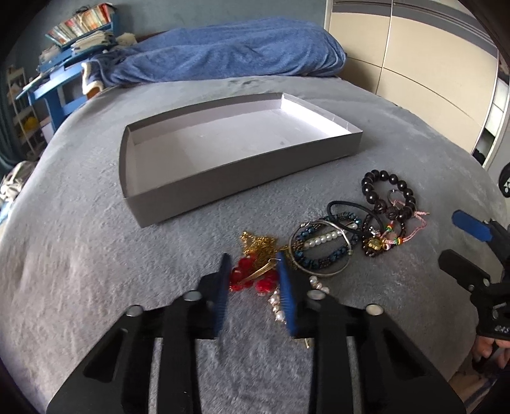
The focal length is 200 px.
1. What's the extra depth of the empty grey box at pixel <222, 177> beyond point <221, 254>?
The gap is 0.022 m.
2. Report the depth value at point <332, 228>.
The depth is 0.157 m.
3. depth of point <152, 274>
Depth: 0.123 m.
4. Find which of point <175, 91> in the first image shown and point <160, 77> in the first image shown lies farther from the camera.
Point <160, 77> in the first image shown is more distant.
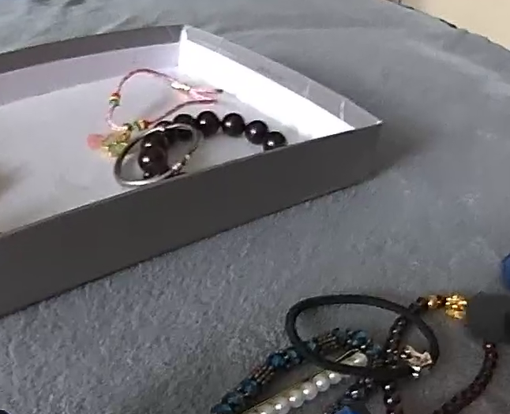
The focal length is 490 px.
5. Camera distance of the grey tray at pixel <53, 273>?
Somewhere near 0.156 m.
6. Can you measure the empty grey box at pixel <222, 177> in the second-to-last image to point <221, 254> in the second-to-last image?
They're about 0.063 m apart.
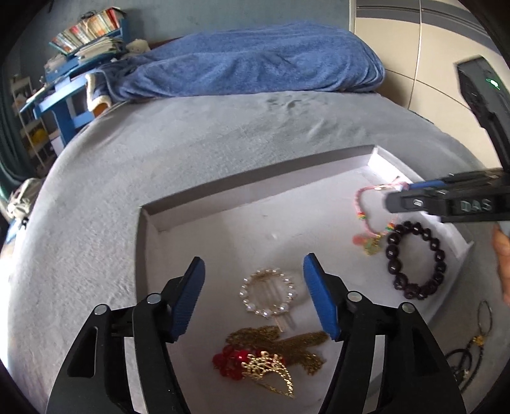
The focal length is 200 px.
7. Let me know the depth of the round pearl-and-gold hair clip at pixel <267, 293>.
It's about 0.129 m away.
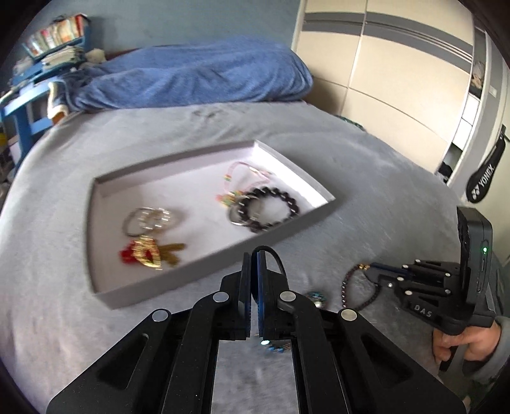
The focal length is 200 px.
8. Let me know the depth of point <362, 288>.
It's about 0.185 m away.
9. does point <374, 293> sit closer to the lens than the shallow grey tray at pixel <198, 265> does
no
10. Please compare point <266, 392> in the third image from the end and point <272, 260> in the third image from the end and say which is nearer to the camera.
Looks like point <266, 392> in the third image from the end.
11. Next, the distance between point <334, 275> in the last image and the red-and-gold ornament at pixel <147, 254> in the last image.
Estimated: 0.197 m.
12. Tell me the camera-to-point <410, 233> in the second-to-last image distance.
Looks like 0.158 m.
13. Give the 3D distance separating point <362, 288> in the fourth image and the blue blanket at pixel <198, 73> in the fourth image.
0.983 m or so.
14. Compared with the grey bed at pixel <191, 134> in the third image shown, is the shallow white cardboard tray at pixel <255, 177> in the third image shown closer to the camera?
yes
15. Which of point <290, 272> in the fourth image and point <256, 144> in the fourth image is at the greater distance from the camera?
My answer is point <256, 144> in the fourth image.
